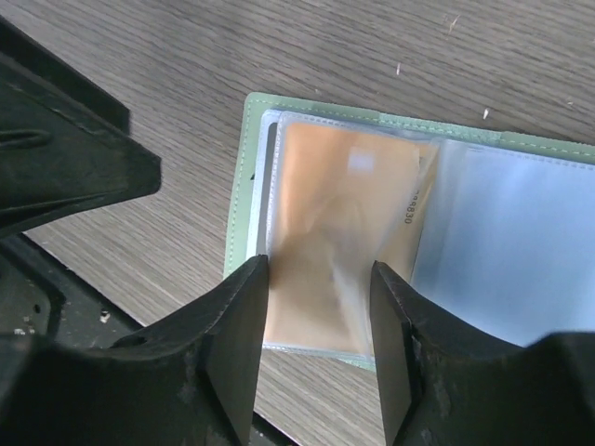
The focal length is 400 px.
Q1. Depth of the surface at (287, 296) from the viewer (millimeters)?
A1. 154 millimeters

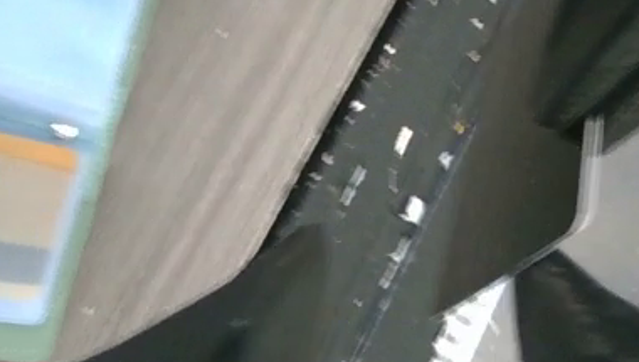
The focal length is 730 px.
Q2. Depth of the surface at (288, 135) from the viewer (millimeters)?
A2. 313 millimeters

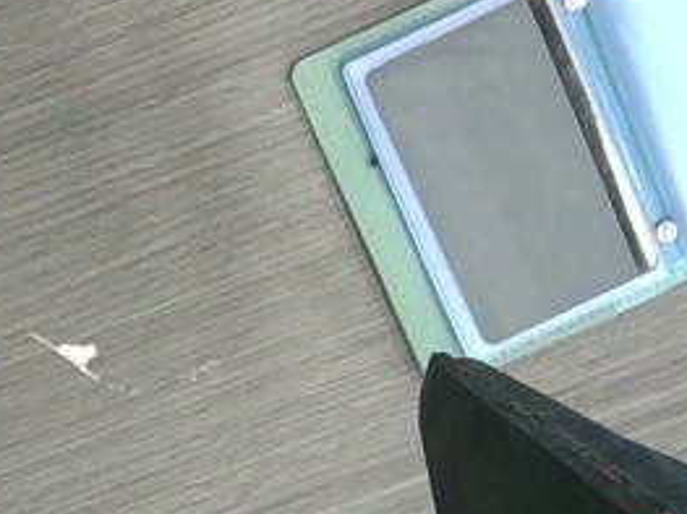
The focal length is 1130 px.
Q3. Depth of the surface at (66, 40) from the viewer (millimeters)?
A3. 308 millimeters

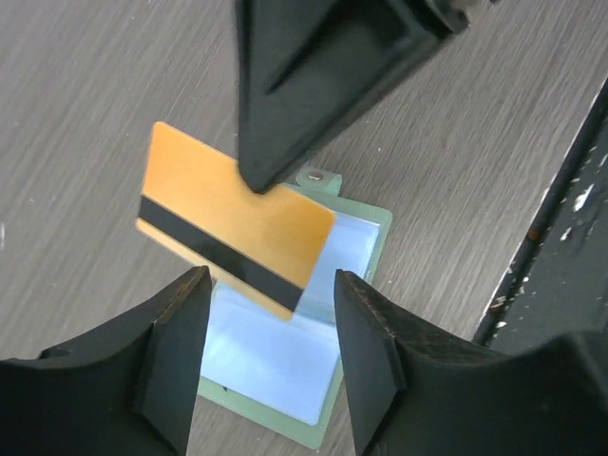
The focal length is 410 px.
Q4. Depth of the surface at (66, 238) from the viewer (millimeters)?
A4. 335 millimeters

